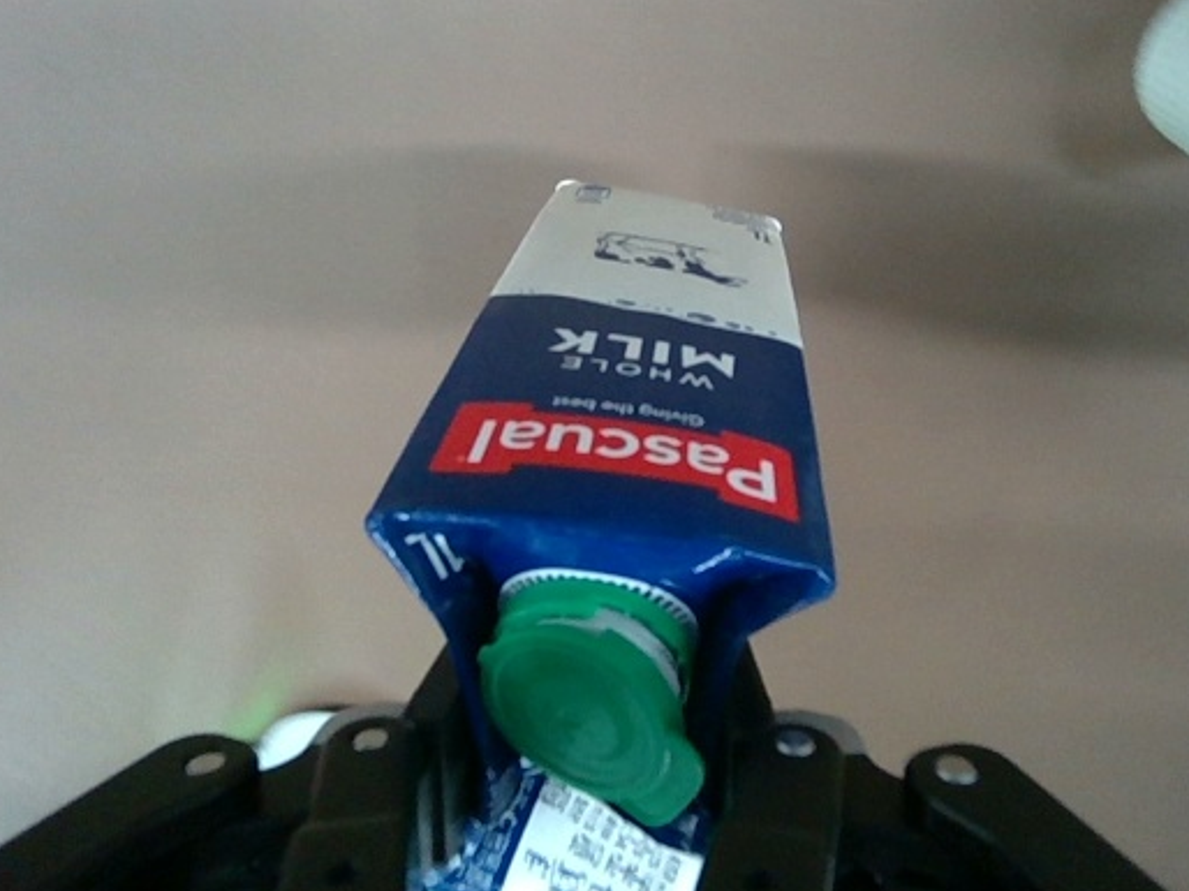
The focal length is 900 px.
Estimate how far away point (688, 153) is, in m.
0.432
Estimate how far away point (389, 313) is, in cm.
49.4
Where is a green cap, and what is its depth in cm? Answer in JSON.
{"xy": [586, 665], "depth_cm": 11.2}
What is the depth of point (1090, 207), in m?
0.418
